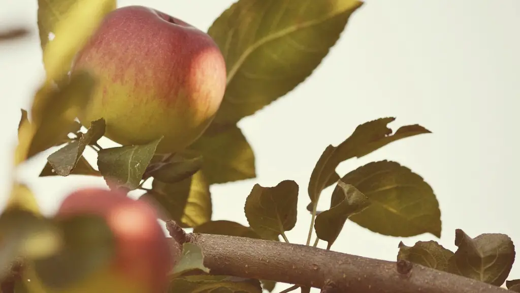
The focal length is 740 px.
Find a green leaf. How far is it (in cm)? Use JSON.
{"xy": [356, 149], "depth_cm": 35.7}
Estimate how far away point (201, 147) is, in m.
0.427
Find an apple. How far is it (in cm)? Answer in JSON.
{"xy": [152, 79], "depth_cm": 35.3}
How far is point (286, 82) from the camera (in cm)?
40.3
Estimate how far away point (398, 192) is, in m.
0.380
